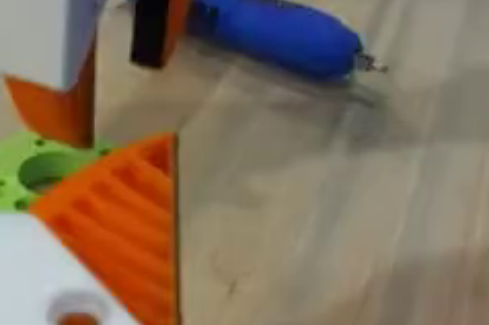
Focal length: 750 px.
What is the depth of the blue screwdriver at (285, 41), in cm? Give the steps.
True span ≈ 4.3 cm
Opposite edges: (278, 64), (297, 6)
Span in pixels = √((297 − 278)² + (64 − 6)²) = 61 px
Distance from the camera = focal length × true span ÷ span in pixels = 750 × 4.3 ÷ 61 = 52.9 cm
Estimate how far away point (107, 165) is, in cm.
17.2
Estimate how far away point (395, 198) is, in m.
0.439
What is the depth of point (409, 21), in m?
0.622
